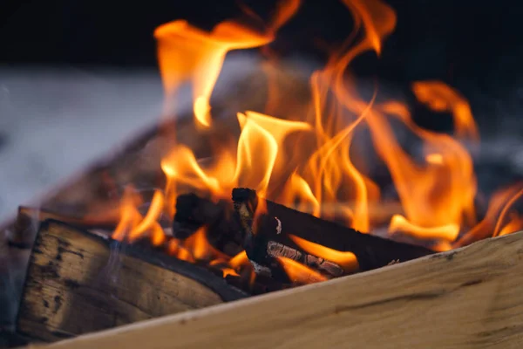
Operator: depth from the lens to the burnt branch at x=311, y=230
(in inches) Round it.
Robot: Estimated at 35 inches.
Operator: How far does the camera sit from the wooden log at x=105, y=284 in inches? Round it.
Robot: 33 inches or so.
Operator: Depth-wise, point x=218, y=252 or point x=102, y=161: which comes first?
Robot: Point x=218, y=252 is nearer the lens.
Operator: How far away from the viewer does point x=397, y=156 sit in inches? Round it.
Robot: It's 50 inches away.
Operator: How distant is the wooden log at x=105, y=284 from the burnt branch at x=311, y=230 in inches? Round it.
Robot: Around 8 inches.
